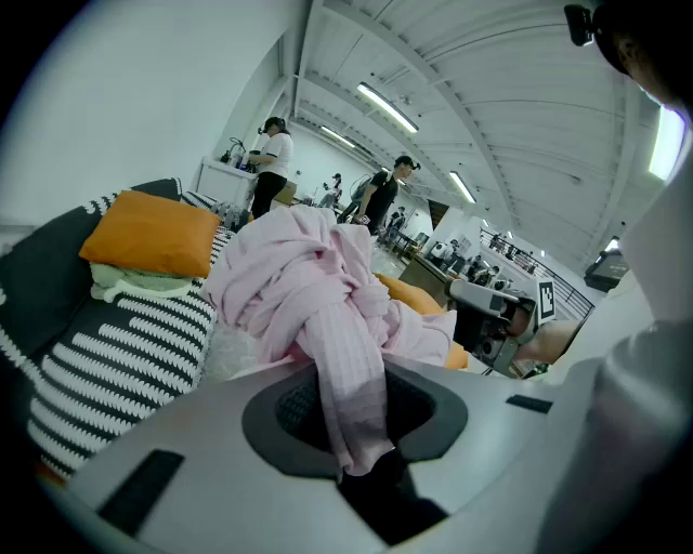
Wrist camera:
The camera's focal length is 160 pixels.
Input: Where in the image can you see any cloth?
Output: column 315, row 282
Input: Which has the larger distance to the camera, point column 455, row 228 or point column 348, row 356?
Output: point column 455, row 228
